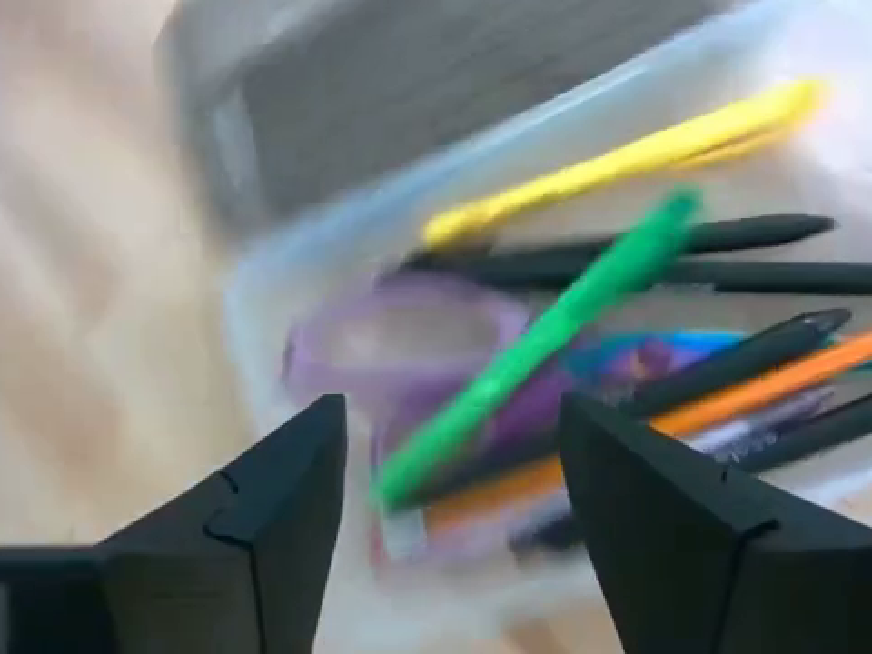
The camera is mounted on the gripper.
the yellow pen at [633, 160] from fingertips, gripper axes = right: 6 cm, up: 4 cm, forward: 11 cm
the bright green pen at [538, 346] fingertip range = 9 cm
